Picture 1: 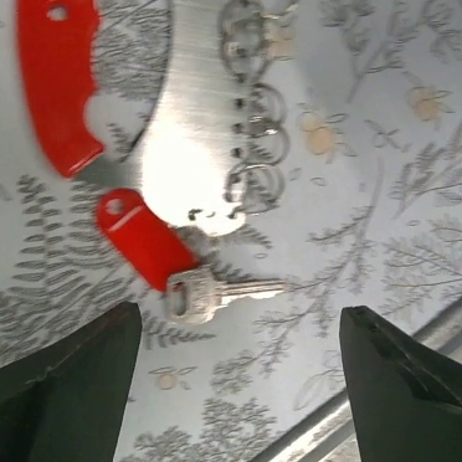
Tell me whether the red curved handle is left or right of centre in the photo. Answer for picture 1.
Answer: left
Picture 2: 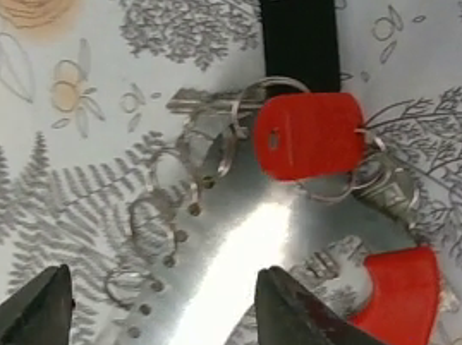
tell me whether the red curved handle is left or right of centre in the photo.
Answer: right
